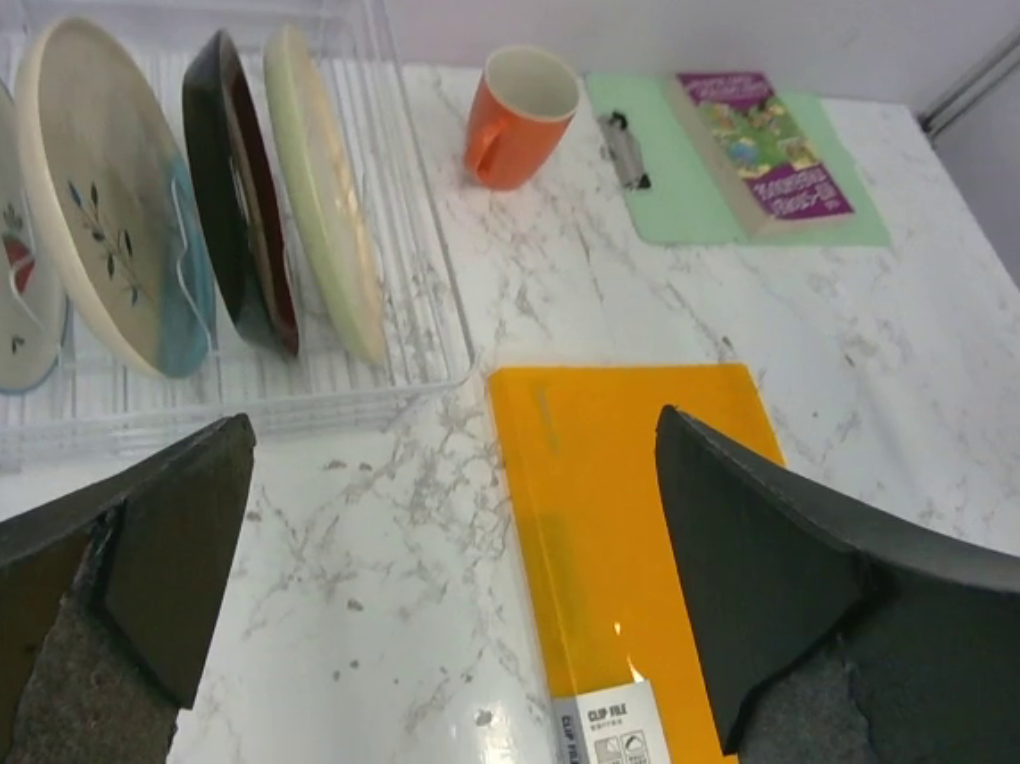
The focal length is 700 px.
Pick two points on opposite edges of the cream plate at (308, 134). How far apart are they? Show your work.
Physical size ≈ 18.0 cm
Edges: (279, 34), (369, 360)
Size in the image = √((369 - 279)² + (360 - 34)²) = 338 px
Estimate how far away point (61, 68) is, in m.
0.348
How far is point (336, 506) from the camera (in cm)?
46.1
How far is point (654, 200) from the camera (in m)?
0.669
